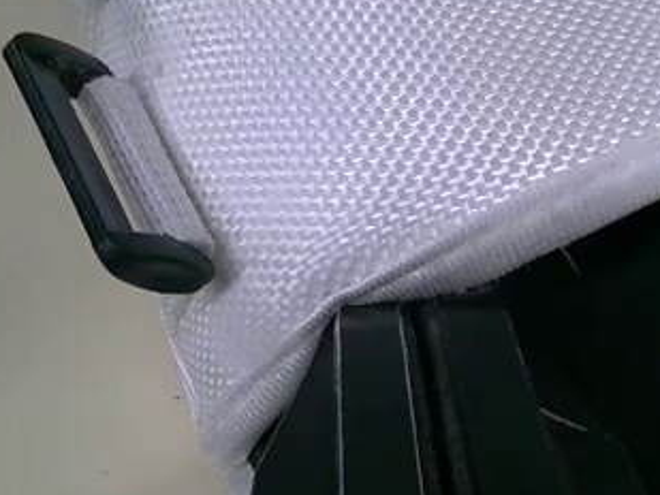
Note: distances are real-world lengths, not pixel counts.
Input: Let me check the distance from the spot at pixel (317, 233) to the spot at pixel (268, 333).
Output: The estimated distance from the spot at pixel (268, 333) to the spot at pixel (317, 233) is 12 mm.
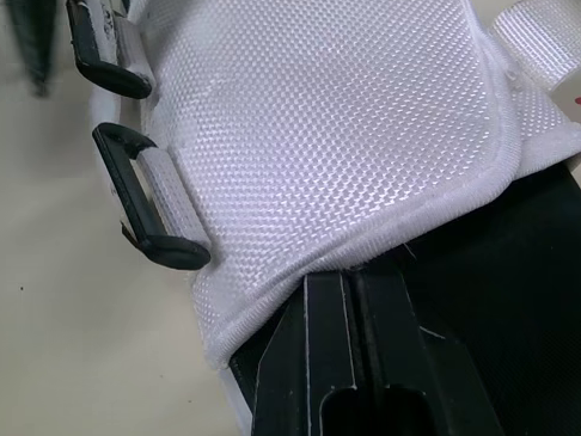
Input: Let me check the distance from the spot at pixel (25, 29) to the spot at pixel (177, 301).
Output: The estimated distance from the spot at pixel (177, 301) to the spot at pixel (25, 29) is 90 mm.
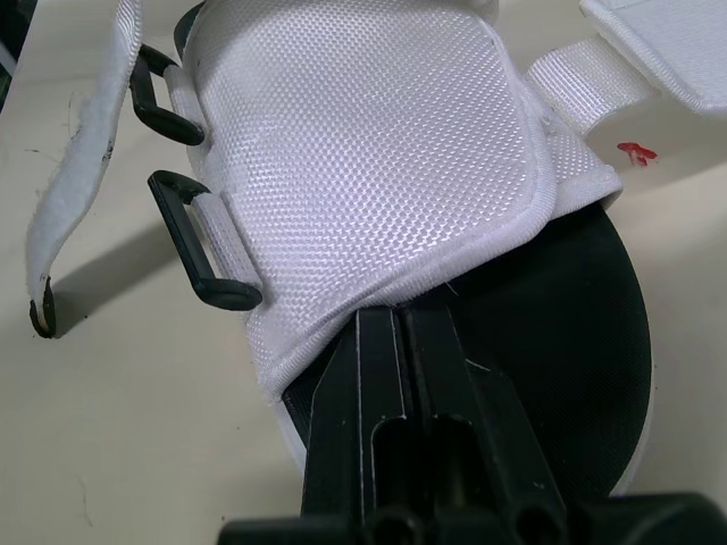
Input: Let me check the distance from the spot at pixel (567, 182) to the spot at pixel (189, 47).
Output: The estimated distance from the spot at pixel (189, 47) to the spot at pixel (567, 182) is 110 mm.
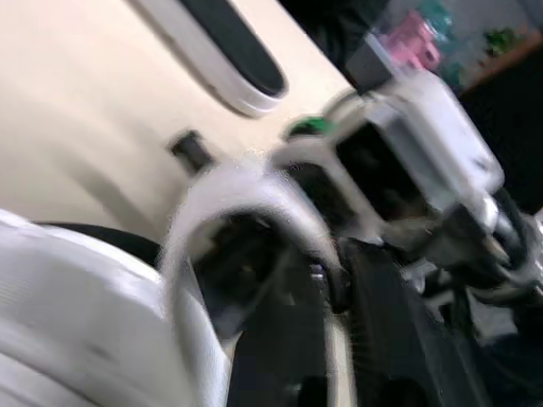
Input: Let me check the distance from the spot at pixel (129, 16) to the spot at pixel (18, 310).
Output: The estimated distance from the spot at pixel (18, 310) to the spot at pixel (129, 16) is 247 mm.
